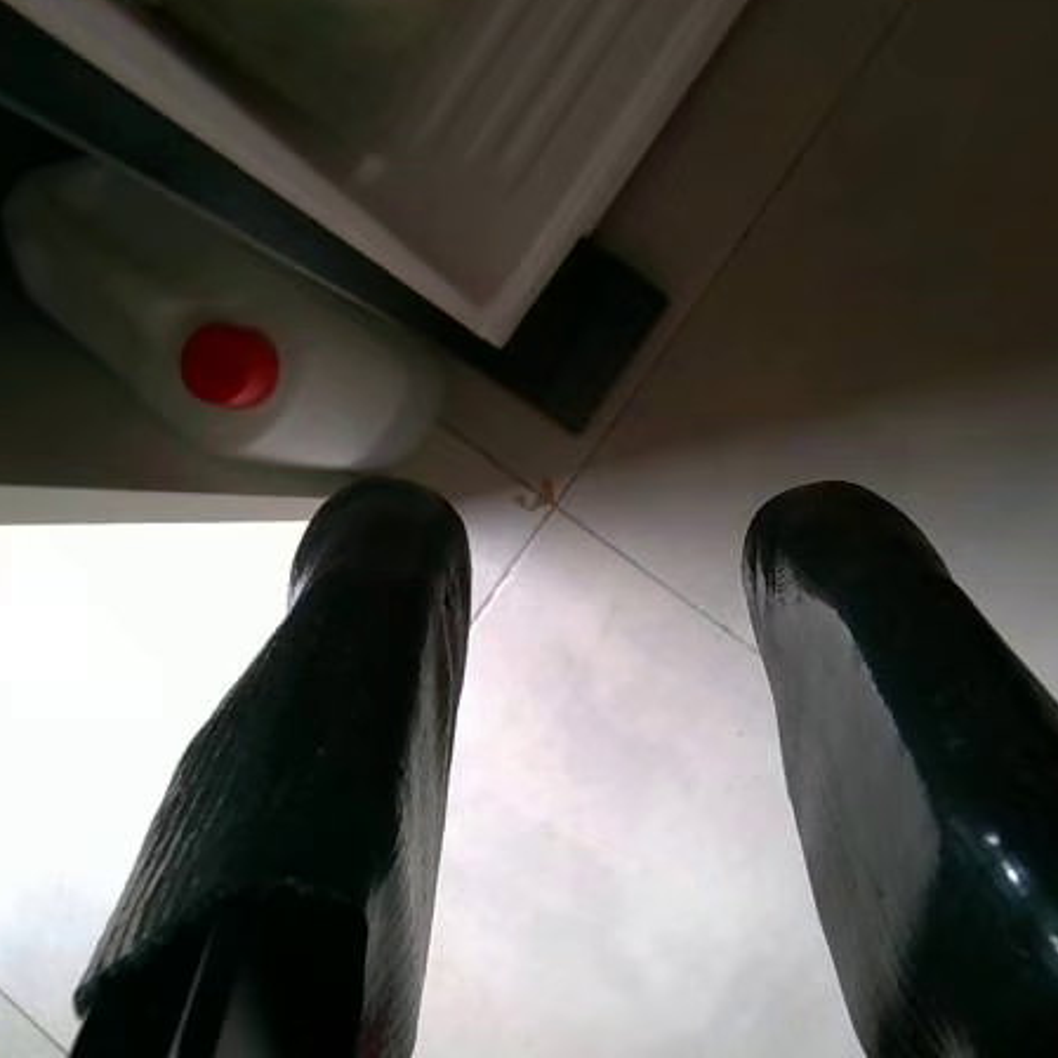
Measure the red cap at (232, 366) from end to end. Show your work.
Real size ≈ 4.5 cm
Edge pixels: (180, 366), (279, 366)
Size in the image = 279 - 180 = 99 px
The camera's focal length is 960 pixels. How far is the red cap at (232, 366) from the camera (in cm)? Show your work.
Distance = focal length × real size / size in the image = 960 × 4.5 / 99 = 43.6 cm
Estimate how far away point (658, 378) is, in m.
0.642
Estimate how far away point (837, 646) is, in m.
0.077
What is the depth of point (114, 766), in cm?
75.1
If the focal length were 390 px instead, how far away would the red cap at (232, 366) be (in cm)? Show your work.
Distance = focal length × real size / size in the image = 390 × 4.5 / 99 = 17.7 cm
